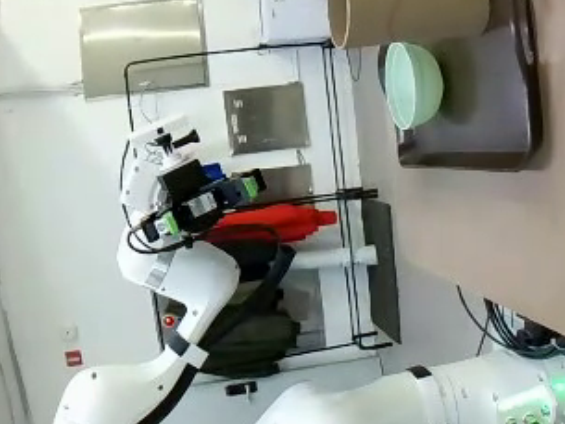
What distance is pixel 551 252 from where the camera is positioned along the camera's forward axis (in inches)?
24.38

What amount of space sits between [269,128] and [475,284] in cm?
365.3

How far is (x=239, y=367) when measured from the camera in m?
4.20

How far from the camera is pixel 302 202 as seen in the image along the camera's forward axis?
4.40m

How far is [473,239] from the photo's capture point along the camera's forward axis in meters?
0.80

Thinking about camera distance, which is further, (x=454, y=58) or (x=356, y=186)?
(x=356, y=186)

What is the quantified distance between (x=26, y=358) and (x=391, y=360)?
2.47 meters

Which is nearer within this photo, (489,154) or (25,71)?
(489,154)

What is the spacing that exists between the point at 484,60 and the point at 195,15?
3.79 m

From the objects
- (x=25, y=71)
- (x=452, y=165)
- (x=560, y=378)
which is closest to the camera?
(x=452, y=165)

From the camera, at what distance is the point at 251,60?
4.32m

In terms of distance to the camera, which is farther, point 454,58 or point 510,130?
point 454,58

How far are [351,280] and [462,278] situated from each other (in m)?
3.64

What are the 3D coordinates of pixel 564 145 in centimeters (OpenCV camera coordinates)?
(25.5, -6.5, 57.5)

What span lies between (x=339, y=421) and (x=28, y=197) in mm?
3793

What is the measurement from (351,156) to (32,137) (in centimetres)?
210.3

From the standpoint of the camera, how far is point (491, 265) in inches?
29.91

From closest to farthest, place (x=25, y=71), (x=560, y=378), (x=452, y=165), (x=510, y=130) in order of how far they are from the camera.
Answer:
(x=510, y=130)
(x=452, y=165)
(x=560, y=378)
(x=25, y=71)

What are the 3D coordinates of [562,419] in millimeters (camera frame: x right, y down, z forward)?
(394, 289, 859)

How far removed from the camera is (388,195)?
3967mm

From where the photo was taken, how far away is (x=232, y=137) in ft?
14.29

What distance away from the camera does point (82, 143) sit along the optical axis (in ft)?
13.80

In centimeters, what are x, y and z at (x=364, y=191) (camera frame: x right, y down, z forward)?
(52.5, -13.5, 432.9)
